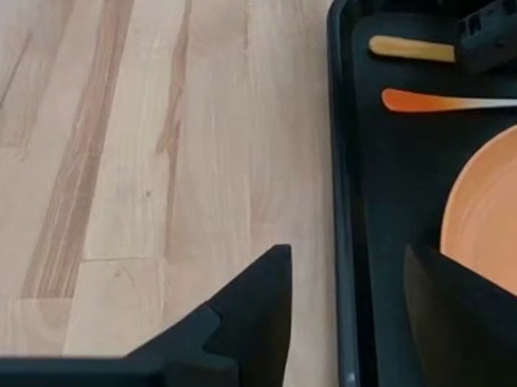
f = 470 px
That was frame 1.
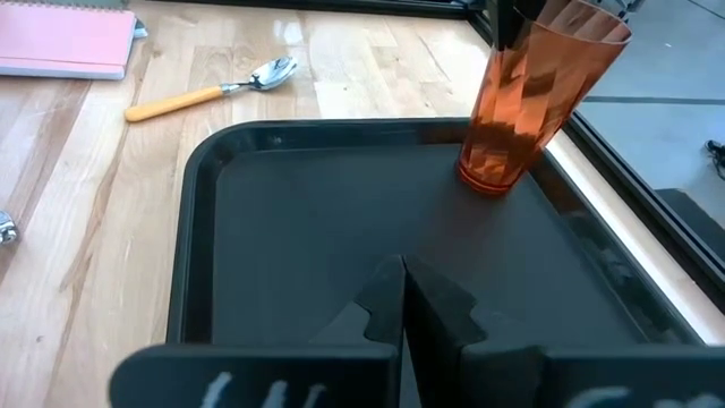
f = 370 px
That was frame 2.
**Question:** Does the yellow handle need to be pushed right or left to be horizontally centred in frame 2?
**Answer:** right

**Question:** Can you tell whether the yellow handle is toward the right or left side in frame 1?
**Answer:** right

